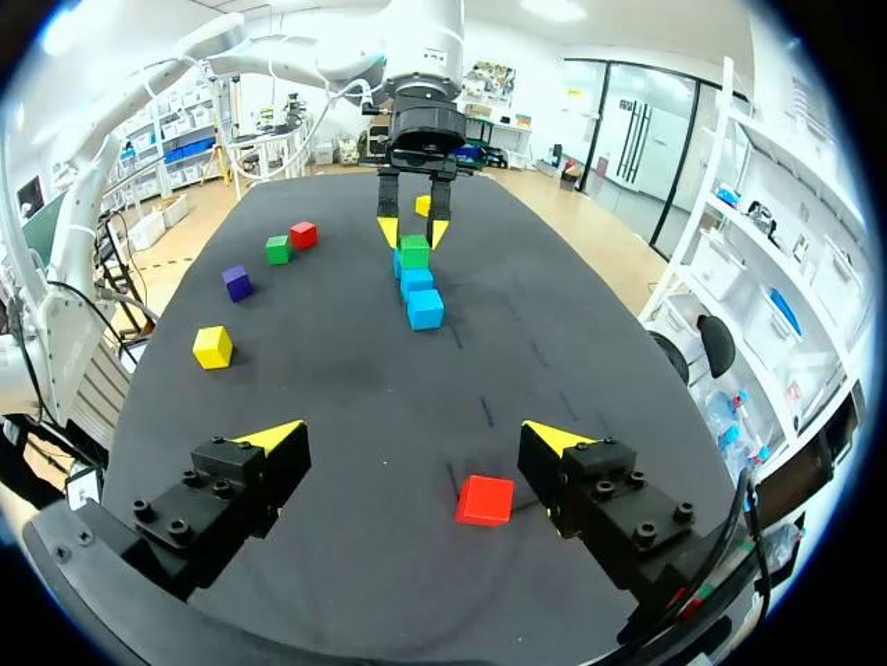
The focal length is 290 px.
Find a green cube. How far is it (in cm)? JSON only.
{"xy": [413, 250], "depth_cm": 31.8}
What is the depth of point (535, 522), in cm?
17.1
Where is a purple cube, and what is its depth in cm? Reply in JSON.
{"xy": [236, 278], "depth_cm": 29.7}
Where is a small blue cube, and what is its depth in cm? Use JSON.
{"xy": [423, 305], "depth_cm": 29.1}
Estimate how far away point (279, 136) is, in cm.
155.6
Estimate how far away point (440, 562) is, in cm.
14.9
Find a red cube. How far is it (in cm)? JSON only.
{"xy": [485, 498], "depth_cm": 16.0}
